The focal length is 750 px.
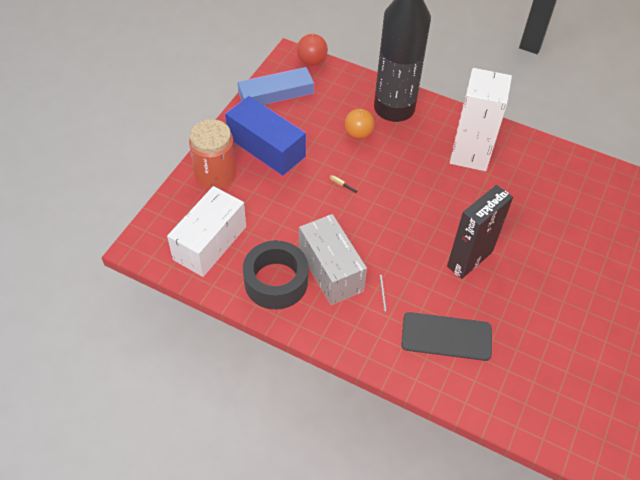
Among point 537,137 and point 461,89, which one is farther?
point 461,89

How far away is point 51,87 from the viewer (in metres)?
2.897

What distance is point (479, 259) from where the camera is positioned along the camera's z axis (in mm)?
1341

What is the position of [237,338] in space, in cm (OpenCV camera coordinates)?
(-25.1, 29.9, 229.2)

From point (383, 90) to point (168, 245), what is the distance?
526 millimetres

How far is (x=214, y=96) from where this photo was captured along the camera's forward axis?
2889mm

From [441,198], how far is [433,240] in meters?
0.102

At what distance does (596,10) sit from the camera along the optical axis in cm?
324.2

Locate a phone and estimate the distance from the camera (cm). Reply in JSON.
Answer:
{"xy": [447, 336], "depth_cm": 126.6}

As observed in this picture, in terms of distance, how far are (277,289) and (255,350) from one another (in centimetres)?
104.2

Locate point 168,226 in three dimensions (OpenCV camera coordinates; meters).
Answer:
(-0.280, -0.025, 1.395)

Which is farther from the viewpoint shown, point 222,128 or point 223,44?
point 223,44

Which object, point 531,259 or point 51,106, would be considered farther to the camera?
point 51,106

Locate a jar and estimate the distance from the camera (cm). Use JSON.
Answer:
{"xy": [212, 154], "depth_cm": 136.5}

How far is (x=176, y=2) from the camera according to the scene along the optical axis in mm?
3210

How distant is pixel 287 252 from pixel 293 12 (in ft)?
6.954

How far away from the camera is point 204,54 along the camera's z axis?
302.5 cm

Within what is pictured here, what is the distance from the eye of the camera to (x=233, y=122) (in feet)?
4.814

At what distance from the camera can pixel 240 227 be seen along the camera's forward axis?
1376mm
